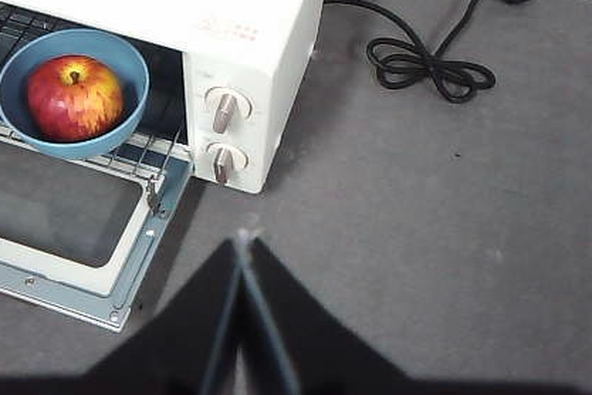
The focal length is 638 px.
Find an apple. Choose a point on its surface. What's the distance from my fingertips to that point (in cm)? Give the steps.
Where the fingertips would meet: at (243, 252), depth ≈ 13.4 cm
Apple: at (74, 95), depth ≈ 49.5 cm
Forward = object depth − fingertip depth = 49.5 − 13.4 = 36.1 cm
Right of the fingertips ≈ -13.1 cm
Down from the fingertips ≈ -5.2 cm
Total distance = √(forward² + right² + down²) = √(36.1² + (-13.1)² + (-5.2)²) = 38.8 cm
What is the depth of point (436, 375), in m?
0.529
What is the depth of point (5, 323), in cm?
53.8
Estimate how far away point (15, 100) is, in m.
0.511
